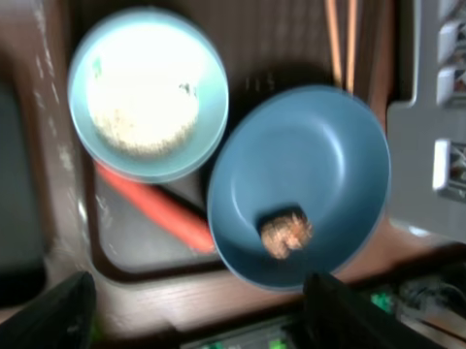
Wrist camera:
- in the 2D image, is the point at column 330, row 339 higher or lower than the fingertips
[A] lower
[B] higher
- A
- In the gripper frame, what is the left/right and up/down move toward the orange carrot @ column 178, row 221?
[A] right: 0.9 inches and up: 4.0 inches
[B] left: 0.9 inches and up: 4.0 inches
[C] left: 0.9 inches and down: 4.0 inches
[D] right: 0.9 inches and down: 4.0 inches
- C
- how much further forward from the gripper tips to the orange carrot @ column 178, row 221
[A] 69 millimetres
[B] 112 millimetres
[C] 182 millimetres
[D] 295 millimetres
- C
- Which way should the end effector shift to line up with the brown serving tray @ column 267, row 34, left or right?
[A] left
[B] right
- B
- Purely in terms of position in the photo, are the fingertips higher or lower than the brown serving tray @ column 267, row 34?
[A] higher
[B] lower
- B
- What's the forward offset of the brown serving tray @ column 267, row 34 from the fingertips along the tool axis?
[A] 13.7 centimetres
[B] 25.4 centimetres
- B
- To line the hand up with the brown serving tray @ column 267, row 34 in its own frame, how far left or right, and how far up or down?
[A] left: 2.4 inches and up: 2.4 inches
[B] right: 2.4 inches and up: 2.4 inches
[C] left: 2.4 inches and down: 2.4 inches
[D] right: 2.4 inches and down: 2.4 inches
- B
